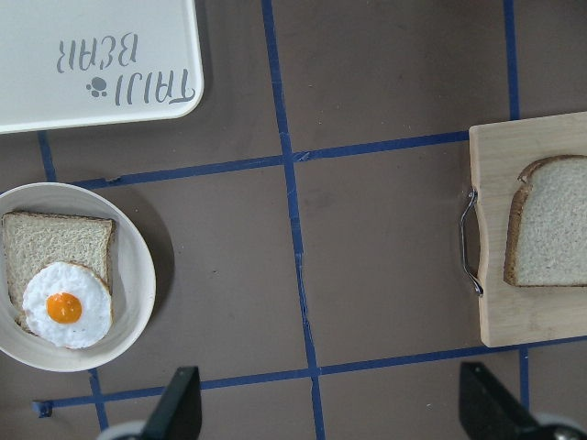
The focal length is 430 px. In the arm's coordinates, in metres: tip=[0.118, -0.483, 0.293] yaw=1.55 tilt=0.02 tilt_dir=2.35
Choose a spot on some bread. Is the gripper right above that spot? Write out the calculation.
Bread: pixel (547, 228)
Spot straight below the gripper: (303, 247)
Error right in the image ≈ 0.247 m
Error up in the image ≈ 0.016 m
Image right, in the arm's axes = (cos(yaw), sin(yaw)) = (cos(1.55), sin(1.55)) = (0.021, 1.000)
Image up, in the arm's axes = (-sin(yaw), cos(yaw)) = (-1.000, 0.021)
Move = error right × image right + error up × image up = 0.247 × (0.021, 1.000) + 0.016 × (-1.000, 0.021) = (-0.011, 0.247) m
Goal = tip + move = (0.118, -0.483) + (-0.011, 0.247) = (0.107, -0.236) m
Distance to move = √((-0.011)² + 0.247²) = 0.247 m
Lined up (within 0.02 m)? 0.247 ≥ 0.02, so no
